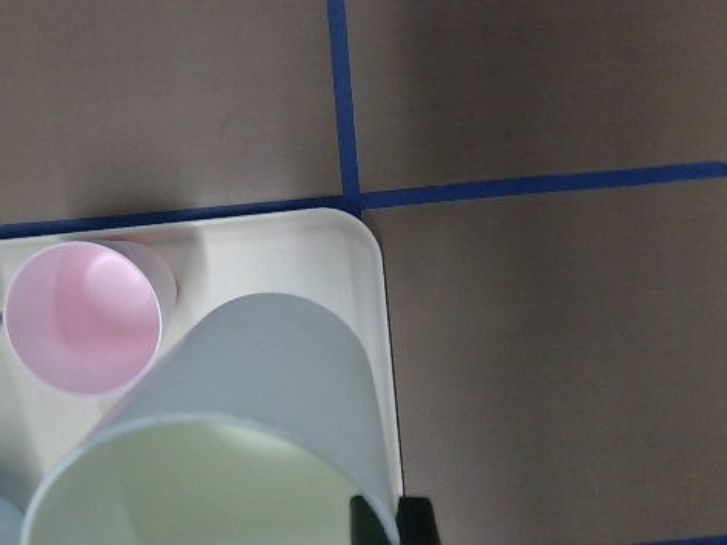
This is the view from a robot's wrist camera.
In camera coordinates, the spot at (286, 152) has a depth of 42.9 centimeters.
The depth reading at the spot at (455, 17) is 42.2 centimeters.
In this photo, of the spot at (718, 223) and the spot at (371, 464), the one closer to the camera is the spot at (371, 464).
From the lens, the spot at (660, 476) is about 47.5 centimeters away.
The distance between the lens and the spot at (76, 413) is 44.4 centimeters.
